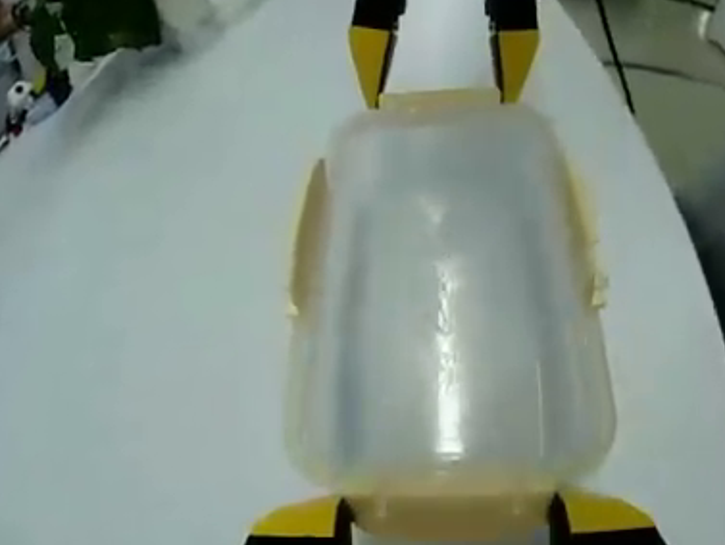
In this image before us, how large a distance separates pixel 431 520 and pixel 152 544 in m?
0.18

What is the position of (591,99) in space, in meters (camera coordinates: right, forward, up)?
(0.186, 0.287, 0.155)

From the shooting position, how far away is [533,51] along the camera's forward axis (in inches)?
6.71

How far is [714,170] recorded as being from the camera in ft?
0.63

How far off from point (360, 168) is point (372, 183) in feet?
0.04

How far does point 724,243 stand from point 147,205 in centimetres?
44.6

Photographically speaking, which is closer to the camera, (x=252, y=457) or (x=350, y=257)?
(x=252, y=457)

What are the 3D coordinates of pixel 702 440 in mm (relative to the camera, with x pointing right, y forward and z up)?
(174, 144, -86)

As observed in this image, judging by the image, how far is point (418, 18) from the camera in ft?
1.32

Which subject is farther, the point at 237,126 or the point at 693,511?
the point at 237,126

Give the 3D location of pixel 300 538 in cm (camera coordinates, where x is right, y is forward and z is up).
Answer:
(-1.8, 8.3, -6.3)

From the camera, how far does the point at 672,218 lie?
214 millimetres

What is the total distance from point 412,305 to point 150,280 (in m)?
0.19

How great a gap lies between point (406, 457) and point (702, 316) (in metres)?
0.19

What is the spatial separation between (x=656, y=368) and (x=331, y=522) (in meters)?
0.18

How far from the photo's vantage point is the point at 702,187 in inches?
7.94

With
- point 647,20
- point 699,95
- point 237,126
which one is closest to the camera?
point 237,126

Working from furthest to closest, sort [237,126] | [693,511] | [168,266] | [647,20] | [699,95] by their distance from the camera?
[647,20] → [699,95] → [237,126] → [168,266] → [693,511]

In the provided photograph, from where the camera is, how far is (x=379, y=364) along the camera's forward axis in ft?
0.65

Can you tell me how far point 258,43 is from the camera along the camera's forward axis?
1.454 feet

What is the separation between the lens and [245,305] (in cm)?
24.3

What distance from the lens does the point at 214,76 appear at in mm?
420

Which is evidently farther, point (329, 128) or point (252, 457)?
point (329, 128)
